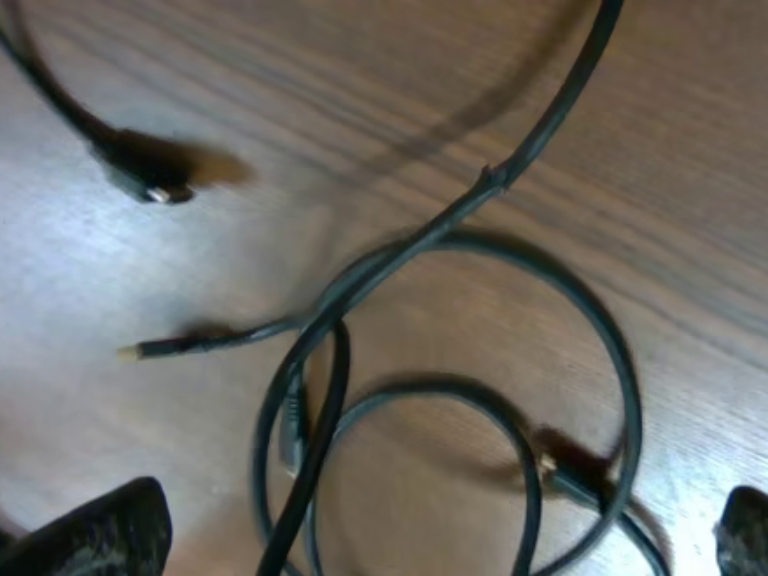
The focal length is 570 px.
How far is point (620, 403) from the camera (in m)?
0.206
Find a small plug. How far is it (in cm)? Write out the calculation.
Location: (147, 165)
Endpoints: (94, 153), (188, 181)
Apparent span = √((188 − 94)² + (181 − 153)²) = 98 px
Real span ≈ 3.8 cm
Depth = focal length × real span / apparent span = 570 × 3.8 / 98 = 22.1 cm
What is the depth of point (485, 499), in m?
0.240
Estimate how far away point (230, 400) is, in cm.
26.5
